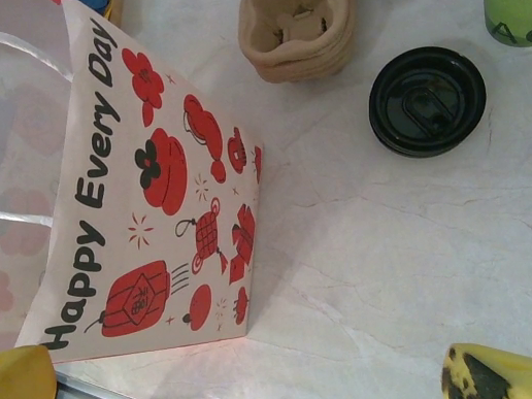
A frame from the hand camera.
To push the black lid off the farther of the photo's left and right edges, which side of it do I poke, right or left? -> right
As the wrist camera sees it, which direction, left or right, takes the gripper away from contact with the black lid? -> left
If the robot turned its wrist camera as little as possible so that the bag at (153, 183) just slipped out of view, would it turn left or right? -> right
